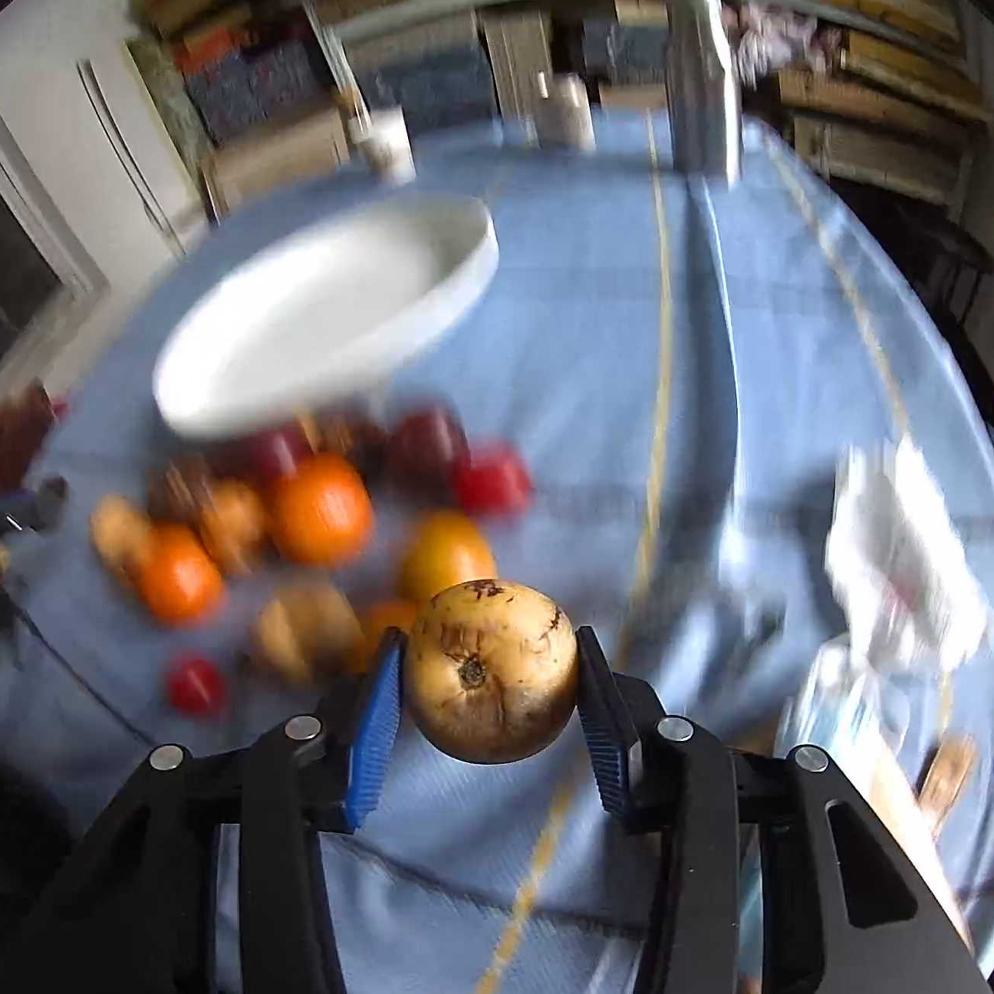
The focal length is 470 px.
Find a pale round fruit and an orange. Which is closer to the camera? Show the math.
Pale round fruit: at (490, 663), depth ≈ 9.9 cm
Orange: at (320, 507), depth ≈ 18.0 cm
Depths: 9.9 < 18.0
Answer: pale round fruit
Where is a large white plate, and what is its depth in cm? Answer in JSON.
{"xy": [333, 306], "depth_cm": 30.0}
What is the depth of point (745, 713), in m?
0.137
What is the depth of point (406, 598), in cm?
16.4
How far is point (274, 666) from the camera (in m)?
0.158
